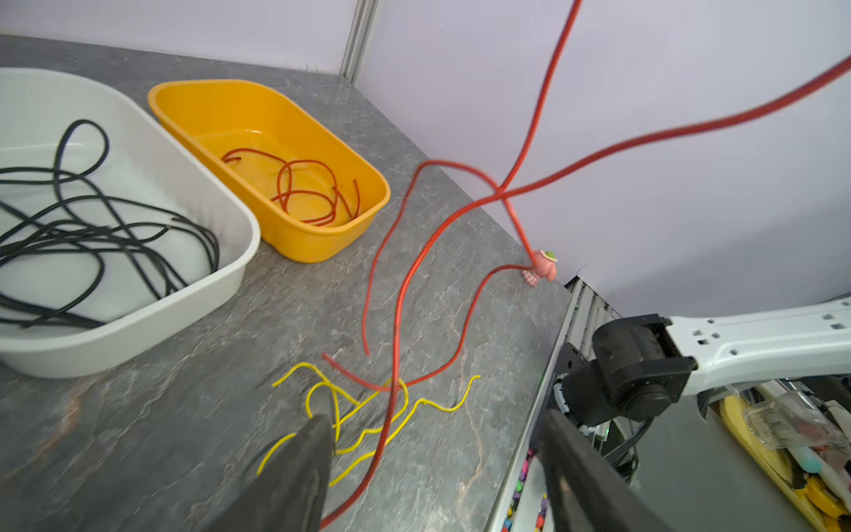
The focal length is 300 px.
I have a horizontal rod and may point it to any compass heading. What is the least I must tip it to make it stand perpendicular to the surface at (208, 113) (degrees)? 9
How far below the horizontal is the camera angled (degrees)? 39
